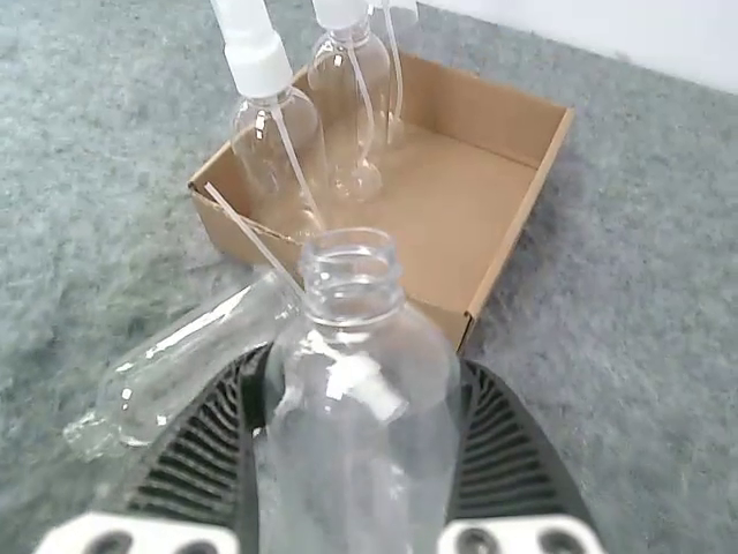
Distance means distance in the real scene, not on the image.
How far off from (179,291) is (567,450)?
221mm

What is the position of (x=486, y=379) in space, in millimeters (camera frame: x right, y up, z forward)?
(24, -23, 117)

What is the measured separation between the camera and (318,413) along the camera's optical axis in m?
0.111

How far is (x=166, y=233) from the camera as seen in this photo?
0.320 meters

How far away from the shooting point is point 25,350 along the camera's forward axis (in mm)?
271

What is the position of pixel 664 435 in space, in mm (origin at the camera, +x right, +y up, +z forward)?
(137, -76, 251)

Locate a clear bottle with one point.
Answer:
(353, 289)

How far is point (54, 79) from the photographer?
0.412 meters

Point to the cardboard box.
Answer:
(477, 208)

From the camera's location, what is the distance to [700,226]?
0.332 m

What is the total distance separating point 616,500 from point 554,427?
0.039 m

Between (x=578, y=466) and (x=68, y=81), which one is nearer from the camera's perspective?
(x=578, y=466)

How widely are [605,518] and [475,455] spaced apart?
0.569ft

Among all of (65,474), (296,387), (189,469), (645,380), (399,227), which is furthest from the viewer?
(399,227)

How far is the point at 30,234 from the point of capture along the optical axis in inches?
12.49

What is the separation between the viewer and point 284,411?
11.3 centimetres

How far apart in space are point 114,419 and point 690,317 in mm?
306

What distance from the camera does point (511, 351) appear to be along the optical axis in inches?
10.90

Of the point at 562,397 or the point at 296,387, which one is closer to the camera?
the point at 296,387
